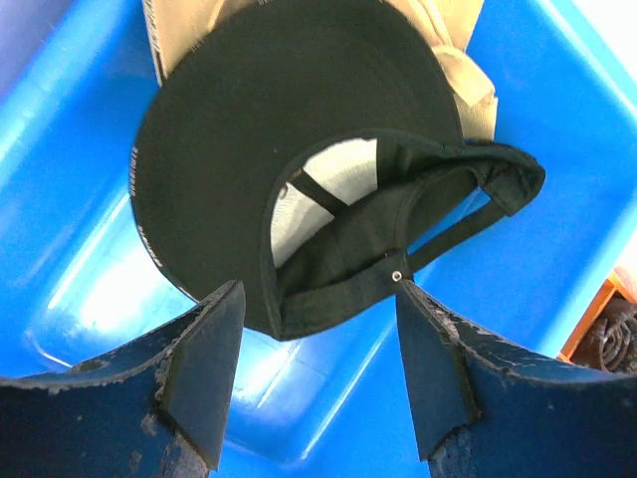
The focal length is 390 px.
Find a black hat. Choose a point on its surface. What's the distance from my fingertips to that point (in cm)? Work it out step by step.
Where the fingertips would meet: pixel (318, 288), depth ≈ 14.9 cm
Black hat: pixel (293, 79), depth ≈ 18.0 cm
Forward = object depth - fingertip depth = 18.0 - 14.9 = 3.1 cm
Right of the fingertips ≈ -1.2 cm
Down from the fingertips ≈ -9.3 cm
Distance = √(forward² + right² + down²) = √(3.1² + (-1.2)² + (-9.3)²) = 9.9 cm
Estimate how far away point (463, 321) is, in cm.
10.3
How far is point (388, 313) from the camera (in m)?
0.34
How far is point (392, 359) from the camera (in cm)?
32.4
